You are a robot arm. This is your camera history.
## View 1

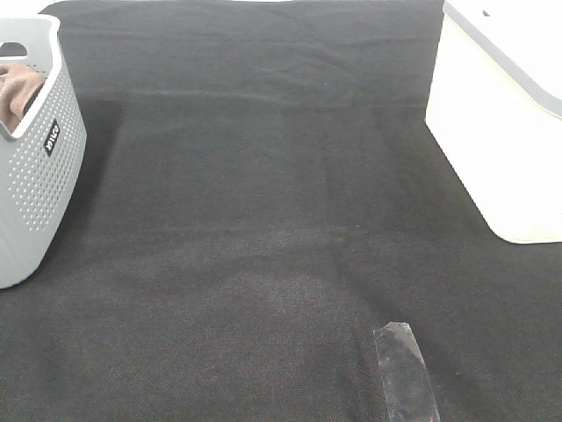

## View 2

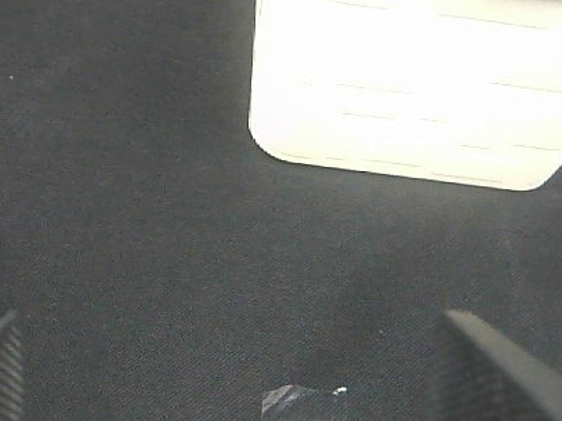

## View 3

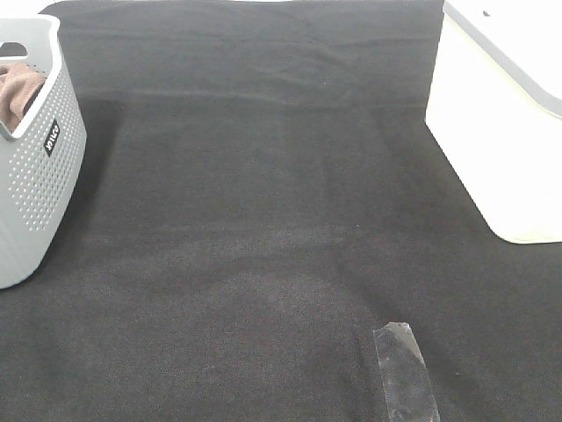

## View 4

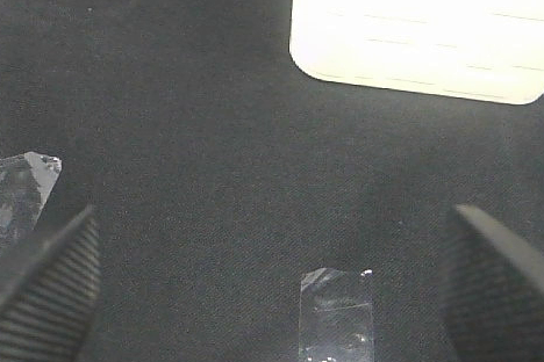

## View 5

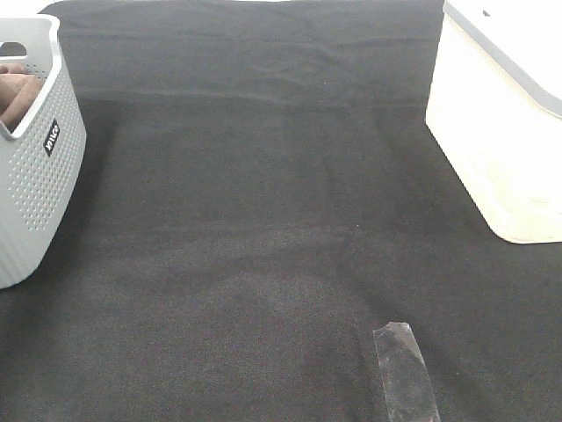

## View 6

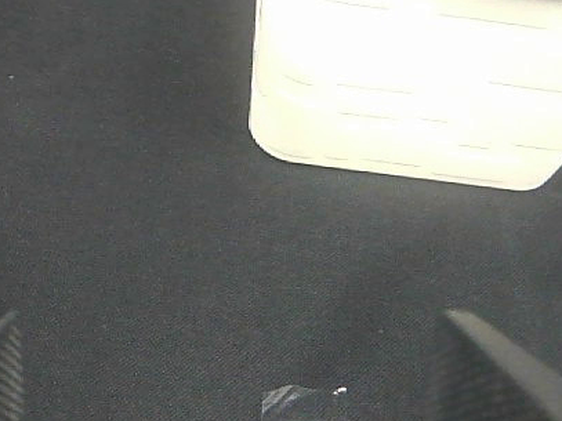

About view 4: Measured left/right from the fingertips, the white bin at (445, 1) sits 12.1 centimetres to the right.
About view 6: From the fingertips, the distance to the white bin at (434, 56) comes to 29.7 centimetres.
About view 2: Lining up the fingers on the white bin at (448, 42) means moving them 12.2 centimetres to the right and 1.1 centimetres up.
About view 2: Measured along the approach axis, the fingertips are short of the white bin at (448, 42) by 26.5 centimetres.
